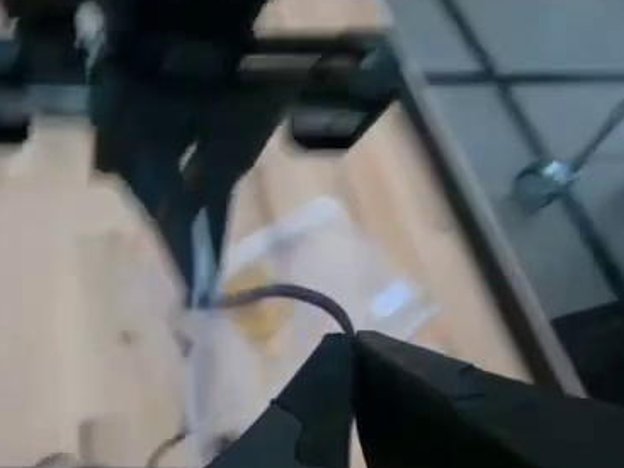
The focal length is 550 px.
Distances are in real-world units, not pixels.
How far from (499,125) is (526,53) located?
1.565 ft

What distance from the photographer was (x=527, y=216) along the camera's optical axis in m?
1.598

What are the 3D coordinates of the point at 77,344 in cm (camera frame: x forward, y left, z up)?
(40.5, 17.7, -8.3)

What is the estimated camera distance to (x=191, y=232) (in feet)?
0.683

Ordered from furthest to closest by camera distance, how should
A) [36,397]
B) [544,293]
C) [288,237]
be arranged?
[544,293] → [288,237] → [36,397]

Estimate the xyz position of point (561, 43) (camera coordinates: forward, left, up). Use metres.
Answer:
(2.208, -0.978, 0.744)

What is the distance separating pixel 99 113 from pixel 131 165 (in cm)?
2.5

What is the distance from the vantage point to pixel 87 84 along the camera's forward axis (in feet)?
0.681

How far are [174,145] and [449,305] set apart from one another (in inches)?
13.74

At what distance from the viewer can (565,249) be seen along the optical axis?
1.551 metres

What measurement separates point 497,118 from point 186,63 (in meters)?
1.776

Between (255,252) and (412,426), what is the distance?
42.2cm

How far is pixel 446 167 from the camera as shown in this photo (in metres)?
0.577

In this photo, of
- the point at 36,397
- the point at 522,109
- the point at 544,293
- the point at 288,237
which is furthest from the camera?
the point at 522,109

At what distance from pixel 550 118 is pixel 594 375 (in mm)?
1441

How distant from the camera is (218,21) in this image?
0.213 m

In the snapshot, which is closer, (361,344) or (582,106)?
(361,344)

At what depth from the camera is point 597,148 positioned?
58.98 inches

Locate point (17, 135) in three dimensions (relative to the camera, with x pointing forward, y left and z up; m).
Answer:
(0.226, 0.122, 0.041)

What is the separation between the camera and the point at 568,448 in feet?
0.167

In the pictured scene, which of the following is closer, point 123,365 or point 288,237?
point 123,365

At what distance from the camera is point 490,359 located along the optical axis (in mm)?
471

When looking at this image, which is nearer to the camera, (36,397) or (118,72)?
(118,72)
